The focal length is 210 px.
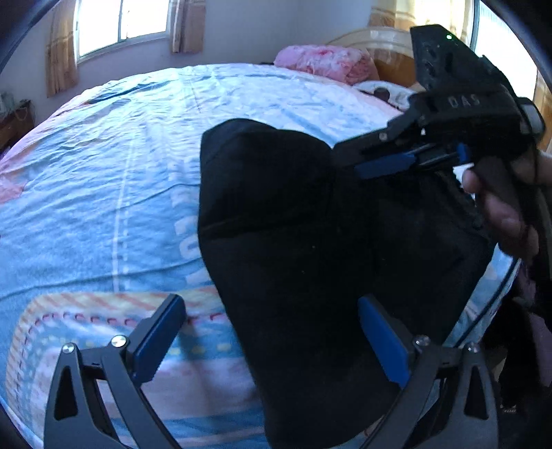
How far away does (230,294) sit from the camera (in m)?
0.113

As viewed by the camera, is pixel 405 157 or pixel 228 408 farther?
pixel 405 157

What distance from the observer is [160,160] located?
0.201 m

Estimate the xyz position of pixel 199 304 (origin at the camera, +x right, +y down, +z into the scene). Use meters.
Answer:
(-0.042, 0.042, 0.118)

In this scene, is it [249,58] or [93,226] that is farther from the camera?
[249,58]

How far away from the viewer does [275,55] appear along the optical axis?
1.751 m

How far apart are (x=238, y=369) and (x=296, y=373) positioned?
32mm

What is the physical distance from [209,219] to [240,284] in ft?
0.152

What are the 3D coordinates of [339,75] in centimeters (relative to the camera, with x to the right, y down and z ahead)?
(39.3, -90.0, 88.4)

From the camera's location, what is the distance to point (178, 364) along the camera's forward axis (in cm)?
9.2

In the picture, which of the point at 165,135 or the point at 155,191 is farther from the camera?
the point at 165,135

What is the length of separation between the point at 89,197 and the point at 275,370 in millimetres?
226

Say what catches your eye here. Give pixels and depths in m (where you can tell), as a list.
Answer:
- blue bed sheet (103,180): 0.175 m
- curved headboard (386,45)
- pink pillow (324,64): 0.898 m
- black pants (304,241)

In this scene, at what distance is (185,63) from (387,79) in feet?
5.996

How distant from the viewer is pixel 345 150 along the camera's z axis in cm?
11.8

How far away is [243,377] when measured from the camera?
0.095 m

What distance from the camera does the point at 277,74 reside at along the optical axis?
725 mm

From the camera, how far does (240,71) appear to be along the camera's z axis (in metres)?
0.740
